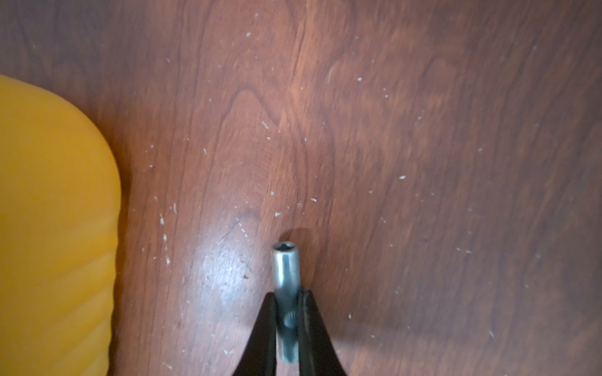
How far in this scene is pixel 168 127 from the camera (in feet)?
0.309

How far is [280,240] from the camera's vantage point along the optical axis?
0.094 m

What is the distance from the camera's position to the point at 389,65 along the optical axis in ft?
0.272

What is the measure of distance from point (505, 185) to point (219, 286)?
128 millimetres

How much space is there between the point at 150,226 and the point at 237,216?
0.043 m

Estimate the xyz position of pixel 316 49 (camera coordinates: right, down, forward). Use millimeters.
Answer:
(10, -51, 85)

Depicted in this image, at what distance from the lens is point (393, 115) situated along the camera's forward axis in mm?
85

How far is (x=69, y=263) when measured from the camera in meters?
0.072

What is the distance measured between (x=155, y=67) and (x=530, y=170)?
159 millimetres

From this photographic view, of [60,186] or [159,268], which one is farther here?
[159,268]

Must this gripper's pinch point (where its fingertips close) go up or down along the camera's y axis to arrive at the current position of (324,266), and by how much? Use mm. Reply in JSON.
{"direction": "up", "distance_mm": 17}

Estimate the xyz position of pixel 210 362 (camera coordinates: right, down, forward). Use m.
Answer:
(-0.041, 0.082, 0.104)

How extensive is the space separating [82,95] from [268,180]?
93mm

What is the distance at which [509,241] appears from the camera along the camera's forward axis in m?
0.085

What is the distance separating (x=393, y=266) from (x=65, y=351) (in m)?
0.129

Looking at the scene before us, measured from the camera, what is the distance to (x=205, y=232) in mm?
97

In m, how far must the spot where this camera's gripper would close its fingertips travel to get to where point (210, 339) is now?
0.046

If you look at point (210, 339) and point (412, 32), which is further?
point (210, 339)

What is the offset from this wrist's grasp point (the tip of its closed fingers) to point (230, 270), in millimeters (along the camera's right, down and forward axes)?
(-30, -14, 3)

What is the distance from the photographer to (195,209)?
9.7cm

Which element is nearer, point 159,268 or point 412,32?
point 412,32

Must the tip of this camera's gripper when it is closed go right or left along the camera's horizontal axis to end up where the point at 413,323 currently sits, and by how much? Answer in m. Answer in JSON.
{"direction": "right", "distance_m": 0.052}

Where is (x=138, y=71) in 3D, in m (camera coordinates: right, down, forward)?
(-0.068, -0.047, 0.093)

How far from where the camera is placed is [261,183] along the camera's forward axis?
0.304 feet
